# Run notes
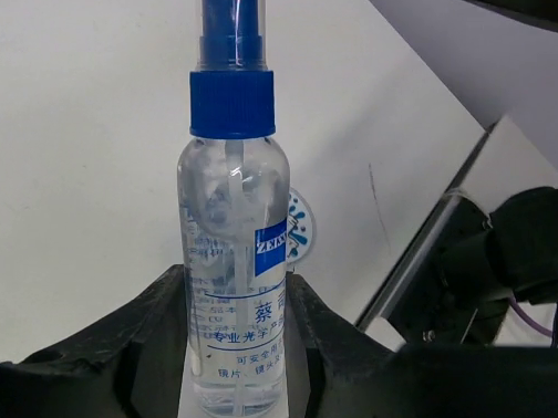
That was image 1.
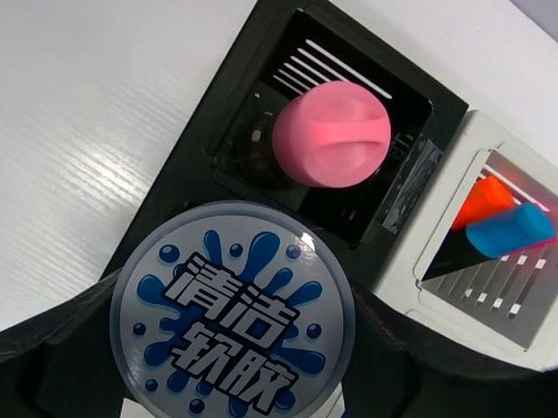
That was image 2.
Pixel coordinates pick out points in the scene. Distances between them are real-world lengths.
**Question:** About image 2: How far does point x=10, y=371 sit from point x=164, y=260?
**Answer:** ~48 millimetres

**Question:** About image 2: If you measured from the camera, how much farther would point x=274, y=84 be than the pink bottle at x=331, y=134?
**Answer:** ~95 millimetres

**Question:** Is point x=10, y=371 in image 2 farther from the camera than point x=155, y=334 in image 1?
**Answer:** no

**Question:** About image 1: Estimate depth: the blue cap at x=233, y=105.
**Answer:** ~110 millimetres

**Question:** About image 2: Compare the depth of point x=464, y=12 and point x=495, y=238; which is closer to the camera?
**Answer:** point x=495, y=238

